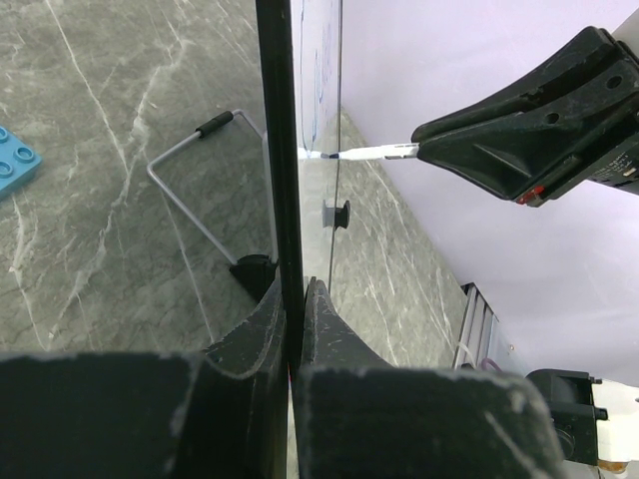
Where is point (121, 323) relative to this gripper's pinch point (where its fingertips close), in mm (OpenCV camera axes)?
(-119, 34, 97)

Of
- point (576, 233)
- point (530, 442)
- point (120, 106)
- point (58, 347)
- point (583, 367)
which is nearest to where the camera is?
point (530, 442)

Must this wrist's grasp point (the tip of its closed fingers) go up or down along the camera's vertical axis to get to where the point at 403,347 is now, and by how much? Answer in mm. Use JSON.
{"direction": "down", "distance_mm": 108}

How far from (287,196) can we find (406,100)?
0.576 metres

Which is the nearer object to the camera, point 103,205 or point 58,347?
point 58,347

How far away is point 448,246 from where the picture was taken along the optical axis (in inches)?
27.00

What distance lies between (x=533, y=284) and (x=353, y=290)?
390 mm

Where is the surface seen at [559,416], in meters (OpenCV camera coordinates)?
(0.234, 0.170, 0.375)

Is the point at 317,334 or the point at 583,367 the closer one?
the point at 317,334

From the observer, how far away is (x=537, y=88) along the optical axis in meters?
0.241

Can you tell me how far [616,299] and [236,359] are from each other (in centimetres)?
72.2

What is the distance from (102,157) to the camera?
0.927ft

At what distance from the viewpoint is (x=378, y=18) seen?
57.1 cm

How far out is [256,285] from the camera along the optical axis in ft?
1.072

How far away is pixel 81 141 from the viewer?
275 mm

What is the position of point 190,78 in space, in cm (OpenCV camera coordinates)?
(-12.6, -16.2, 38.4)

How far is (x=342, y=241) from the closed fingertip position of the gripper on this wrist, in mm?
315

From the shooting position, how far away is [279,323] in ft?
0.327

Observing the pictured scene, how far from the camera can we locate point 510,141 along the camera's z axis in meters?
0.245

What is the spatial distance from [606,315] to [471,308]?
21.0 cm

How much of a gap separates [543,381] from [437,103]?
1.327 feet

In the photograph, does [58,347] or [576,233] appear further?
[576,233]

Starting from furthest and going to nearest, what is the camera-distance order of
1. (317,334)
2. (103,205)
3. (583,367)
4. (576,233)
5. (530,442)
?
(583,367)
(576,233)
(103,205)
(317,334)
(530,442)

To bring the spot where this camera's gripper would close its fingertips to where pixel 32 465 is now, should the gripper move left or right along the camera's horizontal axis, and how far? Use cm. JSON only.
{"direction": "left", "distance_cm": 1.6}

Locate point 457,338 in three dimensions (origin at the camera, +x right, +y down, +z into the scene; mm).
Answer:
(208, 144, 579)

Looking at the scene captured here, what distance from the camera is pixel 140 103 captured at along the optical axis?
0.327 m

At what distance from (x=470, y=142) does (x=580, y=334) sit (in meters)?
0.584
